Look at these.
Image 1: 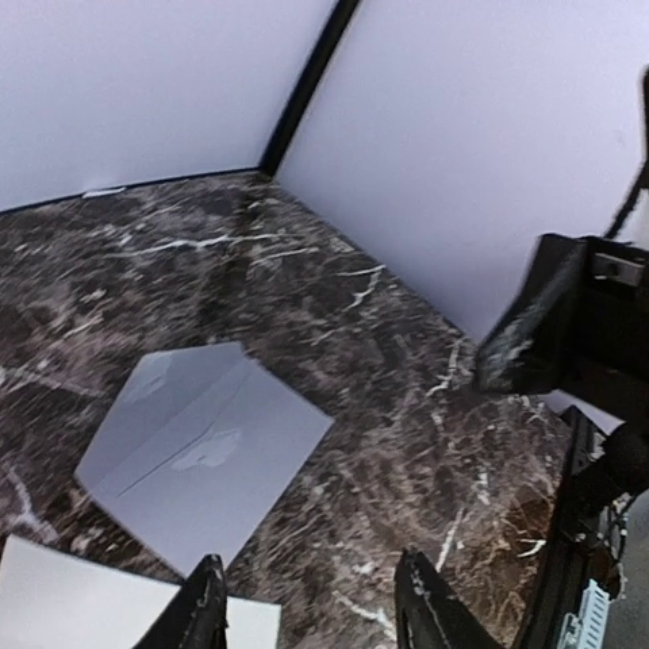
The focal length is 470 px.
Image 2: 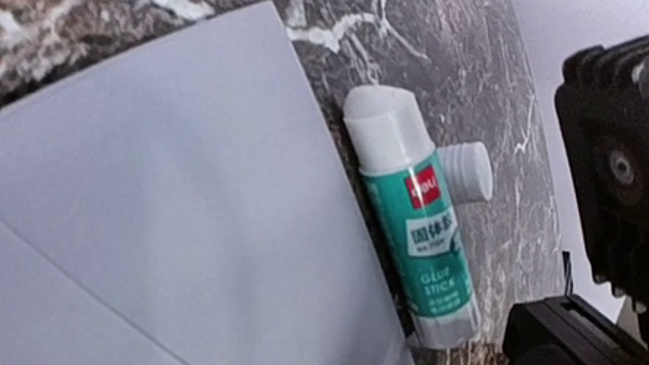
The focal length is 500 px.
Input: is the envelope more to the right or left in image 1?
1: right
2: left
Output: 2: left
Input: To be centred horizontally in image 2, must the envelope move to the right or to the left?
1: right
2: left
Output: 1: right
